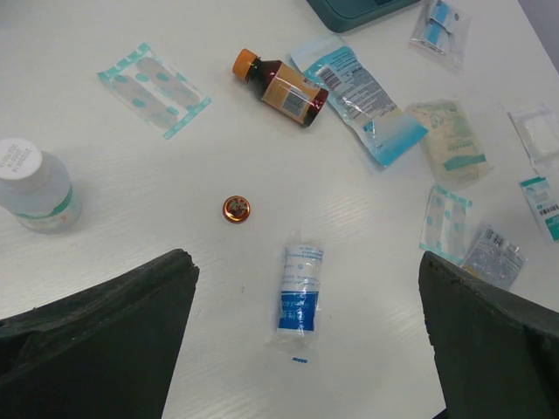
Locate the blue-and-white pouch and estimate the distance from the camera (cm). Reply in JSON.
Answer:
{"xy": [298, 299], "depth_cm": 33.5}

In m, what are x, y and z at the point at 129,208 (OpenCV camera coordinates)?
(-0.131, -0.001, 0.349)

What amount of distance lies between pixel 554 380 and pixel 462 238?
427 mm

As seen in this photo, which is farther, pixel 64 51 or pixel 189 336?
pixel 64 51

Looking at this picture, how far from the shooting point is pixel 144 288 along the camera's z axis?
111 mm

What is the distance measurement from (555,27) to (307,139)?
56.2 cm

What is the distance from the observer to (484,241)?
43.8 centimetres

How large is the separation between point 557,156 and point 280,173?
0.45 metres

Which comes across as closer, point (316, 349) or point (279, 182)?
point (316, 349)

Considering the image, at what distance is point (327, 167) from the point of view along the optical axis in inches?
16.55

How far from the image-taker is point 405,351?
38.0 centimetres

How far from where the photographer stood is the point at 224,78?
0.42 m

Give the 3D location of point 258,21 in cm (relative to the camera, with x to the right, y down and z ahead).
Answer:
(-2.3, -22.3, 45.4)

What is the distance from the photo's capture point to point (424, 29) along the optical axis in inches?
20.92

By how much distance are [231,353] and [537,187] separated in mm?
478

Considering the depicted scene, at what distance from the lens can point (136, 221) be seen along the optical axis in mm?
347

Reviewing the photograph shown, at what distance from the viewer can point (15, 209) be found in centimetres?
27.0

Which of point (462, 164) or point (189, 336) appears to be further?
point (462, 164)
